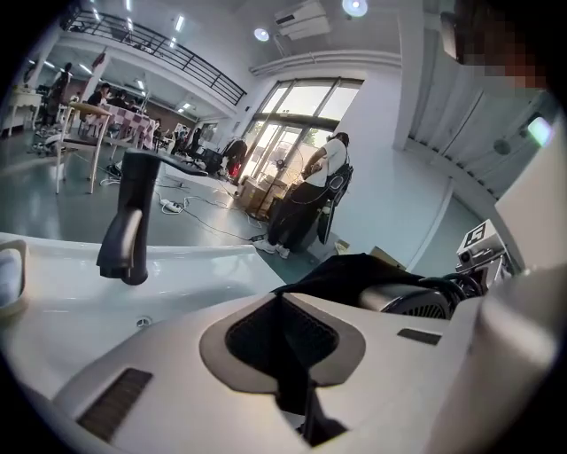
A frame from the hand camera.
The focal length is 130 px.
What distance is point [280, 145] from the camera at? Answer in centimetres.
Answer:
345.1
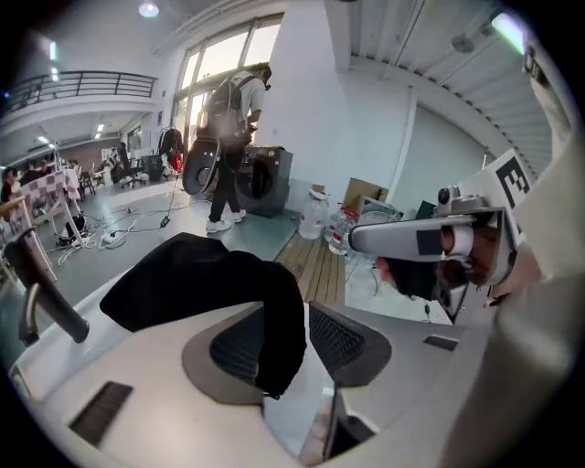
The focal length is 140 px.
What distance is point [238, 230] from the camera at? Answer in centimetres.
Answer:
140.3
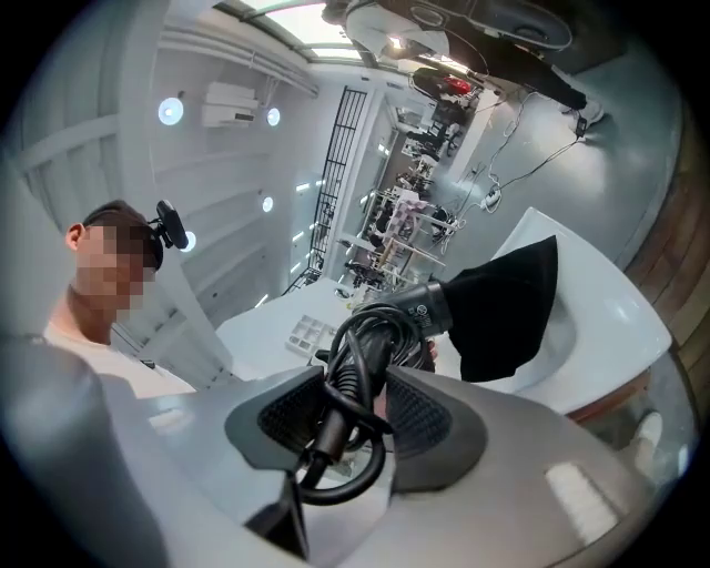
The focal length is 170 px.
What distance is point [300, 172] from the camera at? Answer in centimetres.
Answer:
596.7
